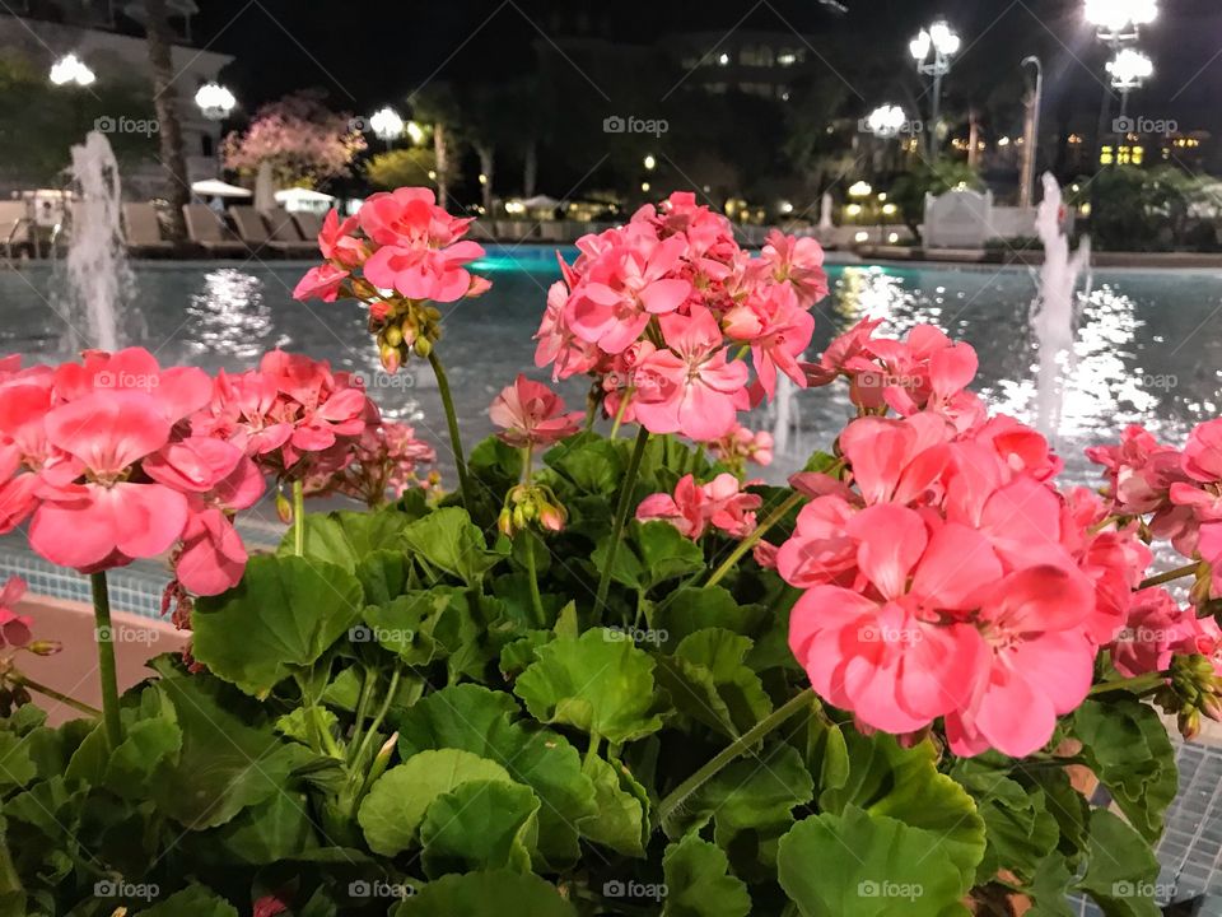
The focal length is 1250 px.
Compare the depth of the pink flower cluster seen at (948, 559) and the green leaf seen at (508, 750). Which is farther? The green leaf.
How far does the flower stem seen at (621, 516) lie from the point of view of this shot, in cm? 51.3 centimeters.
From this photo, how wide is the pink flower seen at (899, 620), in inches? 2.2 inches.
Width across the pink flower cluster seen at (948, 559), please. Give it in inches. 4.9 inches.
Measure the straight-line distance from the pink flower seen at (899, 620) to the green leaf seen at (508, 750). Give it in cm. 19.1 centimeters.
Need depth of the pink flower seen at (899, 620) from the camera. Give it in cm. 33.0 centimeters.
